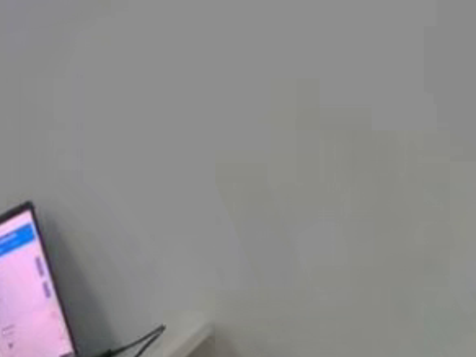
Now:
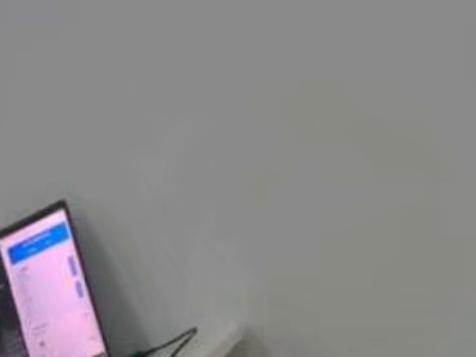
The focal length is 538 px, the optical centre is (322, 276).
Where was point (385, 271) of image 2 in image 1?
[348, 267]
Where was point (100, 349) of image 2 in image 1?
[68, 349]
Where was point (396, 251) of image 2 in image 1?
[358, 248]
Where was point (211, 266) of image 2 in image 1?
[177, 265]
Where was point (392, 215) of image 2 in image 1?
[353, 213]
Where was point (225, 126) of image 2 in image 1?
[188, 126]
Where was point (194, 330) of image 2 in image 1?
[162, 328]
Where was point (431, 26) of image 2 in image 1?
[386, 28]
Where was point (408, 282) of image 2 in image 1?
[370, 278]
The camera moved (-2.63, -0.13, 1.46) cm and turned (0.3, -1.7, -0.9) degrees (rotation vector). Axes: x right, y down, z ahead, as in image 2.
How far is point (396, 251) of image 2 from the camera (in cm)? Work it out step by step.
Same point in image 1: (358, 248)
Lens distortion: small
With the camera's turn undone = (358, 248) rotated by (-0.3, 1.7, 0.9) degrees = (374, 251)
Parallax in x = 374 − 396 = -22 px
Pixels from centre = 374 − 322 = 52 px
Depth = (focal length × move right − pixels from centre × move ahead) / parallax = (538 × (-2.63) − 52 × 1.46) / (-22) = (-1414.94 − 75.92) / (-22) = -1490.86 / (-22) = 67.8 cm
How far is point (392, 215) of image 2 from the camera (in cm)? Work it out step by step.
Same point in image 1: (353, 213)
Lens distortion: small
With the camera's turn undone = (353, 213) rotated by (-0.3, 1.7, 0.9) degrees = (370, 216)
Parallax in x = 370 − 392 = -22 px
Pixels from centre = 370 − 322 = 48 px
Depth = (focal length × move right − pixels from centre × move ahead) / parallax = (538 × (-2.63) − 48 × 1.46) / (-22) = (-1414.94 − 70.08) / (-22) = -1485.02 / (-22) = 67.5 cm
